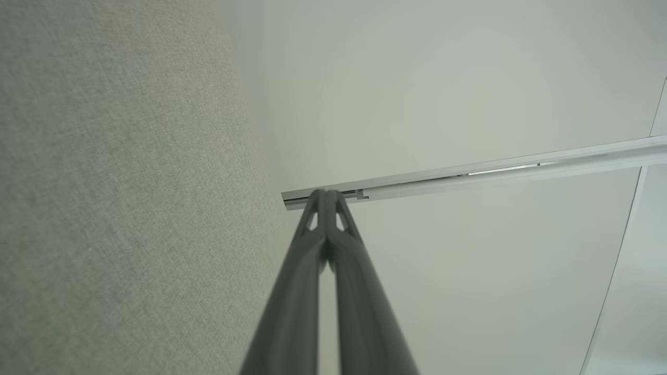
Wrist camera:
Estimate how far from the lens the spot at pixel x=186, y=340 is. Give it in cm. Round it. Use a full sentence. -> The estimated depth of the spot at pixel x=186, y=340 from the camera is 18 cm.
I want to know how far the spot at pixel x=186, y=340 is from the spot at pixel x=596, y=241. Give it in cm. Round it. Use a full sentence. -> Between the spot at pixel x=186, y=340 and the spot at pixel x=596, y=241, the distance is 107 cm.
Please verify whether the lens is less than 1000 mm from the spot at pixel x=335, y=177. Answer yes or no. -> yes
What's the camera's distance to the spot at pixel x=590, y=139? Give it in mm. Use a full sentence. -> The camera sees the spot at pixel x=590, y=139 at a depth of 648 mm.
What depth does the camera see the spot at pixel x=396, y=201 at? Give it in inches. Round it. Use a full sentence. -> Looking through the camera, the spot at pixel x=396, y=201 is about 30 in away.
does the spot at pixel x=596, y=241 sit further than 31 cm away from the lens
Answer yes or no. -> yes
